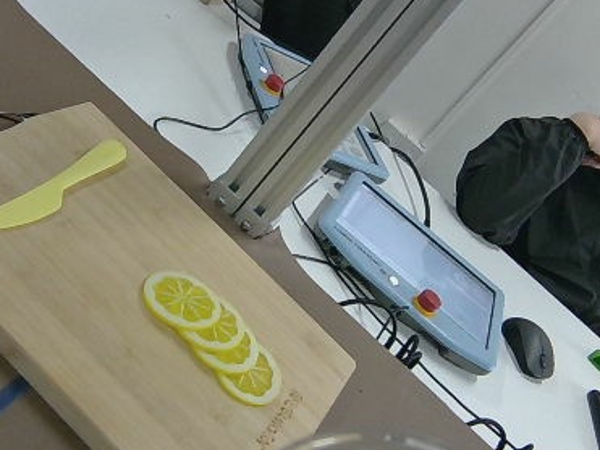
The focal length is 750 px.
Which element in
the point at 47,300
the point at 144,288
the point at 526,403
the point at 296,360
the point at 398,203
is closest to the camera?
the point at 47,300

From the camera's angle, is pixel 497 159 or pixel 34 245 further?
pixel 497 159

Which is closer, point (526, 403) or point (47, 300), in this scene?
point (47, 300)

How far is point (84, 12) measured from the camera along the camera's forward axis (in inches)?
40.23

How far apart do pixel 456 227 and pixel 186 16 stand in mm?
586

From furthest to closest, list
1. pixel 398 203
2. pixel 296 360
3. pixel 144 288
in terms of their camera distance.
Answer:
pixel 398 203 > pixel 296 360 > pixel 144 288

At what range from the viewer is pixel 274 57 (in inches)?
49.13

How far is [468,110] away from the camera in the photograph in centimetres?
251.7

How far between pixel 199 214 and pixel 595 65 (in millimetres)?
2039

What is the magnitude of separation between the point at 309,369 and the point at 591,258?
989 millimetres

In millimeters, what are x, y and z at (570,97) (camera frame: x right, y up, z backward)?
(875, 411, -2401)

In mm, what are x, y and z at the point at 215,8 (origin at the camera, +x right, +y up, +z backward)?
(-152, 389, -1325)

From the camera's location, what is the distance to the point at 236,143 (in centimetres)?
103.3

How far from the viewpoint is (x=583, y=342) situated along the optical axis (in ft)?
4.25

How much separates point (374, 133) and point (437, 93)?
4.228ft

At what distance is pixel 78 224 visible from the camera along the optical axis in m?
0.55

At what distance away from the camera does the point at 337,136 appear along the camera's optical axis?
2.064 ft

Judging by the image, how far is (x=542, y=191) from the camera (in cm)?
129.9

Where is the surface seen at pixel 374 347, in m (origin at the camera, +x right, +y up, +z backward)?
(0.069, -0.113, -0.701)

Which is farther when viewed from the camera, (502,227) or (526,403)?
(502,227)

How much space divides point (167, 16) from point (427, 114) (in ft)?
5.04

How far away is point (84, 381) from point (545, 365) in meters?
0.81

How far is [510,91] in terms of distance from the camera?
2448mm
